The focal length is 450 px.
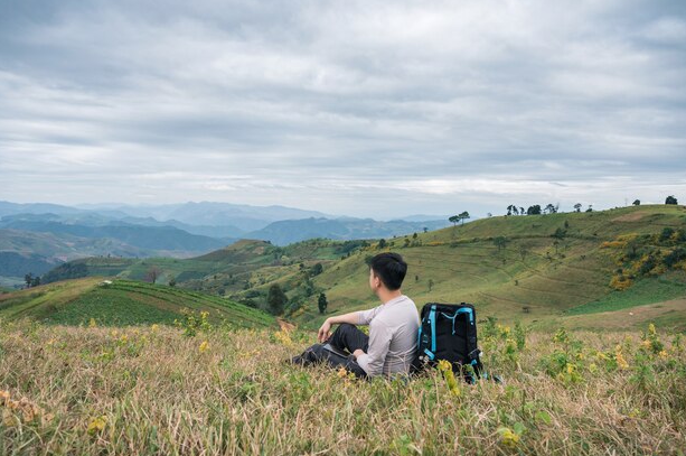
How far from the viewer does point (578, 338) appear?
1508 cm

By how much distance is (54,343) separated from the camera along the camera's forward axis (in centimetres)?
771

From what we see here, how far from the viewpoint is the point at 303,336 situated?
12.8 m

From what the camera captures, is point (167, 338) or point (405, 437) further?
point (167, 338)

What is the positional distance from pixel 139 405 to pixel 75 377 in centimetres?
158

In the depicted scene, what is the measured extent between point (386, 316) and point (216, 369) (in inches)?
99.6

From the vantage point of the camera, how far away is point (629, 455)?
298cm

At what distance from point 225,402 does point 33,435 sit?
1528mm

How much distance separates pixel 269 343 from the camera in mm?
10537

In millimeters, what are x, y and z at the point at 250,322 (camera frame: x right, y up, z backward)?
(-11602, -11793, -56332)

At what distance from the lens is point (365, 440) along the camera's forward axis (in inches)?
133

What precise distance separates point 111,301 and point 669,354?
55.8 metres

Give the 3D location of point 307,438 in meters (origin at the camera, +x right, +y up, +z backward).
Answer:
(-0.26, -1.54, -3.30)

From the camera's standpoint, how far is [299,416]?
3.76m

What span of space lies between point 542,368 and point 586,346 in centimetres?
481

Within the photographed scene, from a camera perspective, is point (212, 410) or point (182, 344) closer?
point (212, 410)

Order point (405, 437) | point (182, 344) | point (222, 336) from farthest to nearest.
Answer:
point (222, 336) > point (182, 344) > point (405, 437)

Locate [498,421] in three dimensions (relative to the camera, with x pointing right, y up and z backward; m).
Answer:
(1.26, -1.58, -3.65)

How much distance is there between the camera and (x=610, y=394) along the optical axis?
15.6ft

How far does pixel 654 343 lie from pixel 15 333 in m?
13.8

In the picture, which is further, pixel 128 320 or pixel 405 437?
pixel 128 320

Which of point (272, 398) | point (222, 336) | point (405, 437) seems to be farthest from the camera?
point (222, 336)

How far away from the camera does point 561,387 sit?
519cm
